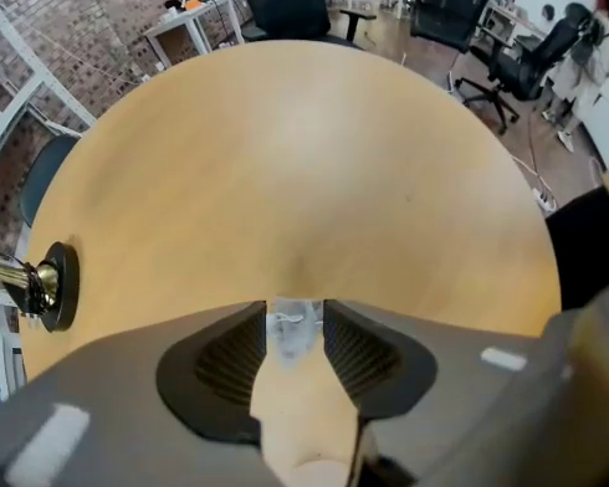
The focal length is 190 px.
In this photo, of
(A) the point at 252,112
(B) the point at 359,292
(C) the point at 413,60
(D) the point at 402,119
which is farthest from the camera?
(C) the point at 413,60

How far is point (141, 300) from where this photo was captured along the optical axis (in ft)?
0.46

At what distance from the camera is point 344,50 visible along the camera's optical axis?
203 millimetres

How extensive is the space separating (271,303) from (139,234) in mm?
156

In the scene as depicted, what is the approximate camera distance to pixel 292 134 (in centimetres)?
16.6

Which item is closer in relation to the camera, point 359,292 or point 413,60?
point 359,292

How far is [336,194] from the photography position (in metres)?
0.15

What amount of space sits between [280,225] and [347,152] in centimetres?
9.1

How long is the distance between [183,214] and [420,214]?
20.9 cm

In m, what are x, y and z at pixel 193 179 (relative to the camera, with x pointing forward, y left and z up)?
(0.165, 0.113, 0.062)

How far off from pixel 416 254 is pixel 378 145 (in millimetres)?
103

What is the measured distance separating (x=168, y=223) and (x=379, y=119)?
238mm

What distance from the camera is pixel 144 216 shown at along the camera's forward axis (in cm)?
16.1

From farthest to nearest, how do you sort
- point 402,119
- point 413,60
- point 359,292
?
1. point 413,60
2. point 402,119
3. point 359,292

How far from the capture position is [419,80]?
173 millimetres

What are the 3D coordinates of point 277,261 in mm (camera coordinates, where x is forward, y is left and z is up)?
(140, 20, -14)

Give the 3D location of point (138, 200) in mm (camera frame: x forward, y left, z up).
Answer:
(167, 190, 42)

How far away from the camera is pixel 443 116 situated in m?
0.16

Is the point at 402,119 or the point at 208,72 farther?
the point at 208,72

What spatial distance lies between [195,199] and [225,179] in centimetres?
3.5

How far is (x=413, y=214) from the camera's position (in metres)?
0.14

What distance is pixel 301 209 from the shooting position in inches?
5.80

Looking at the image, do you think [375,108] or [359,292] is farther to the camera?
[375,108]
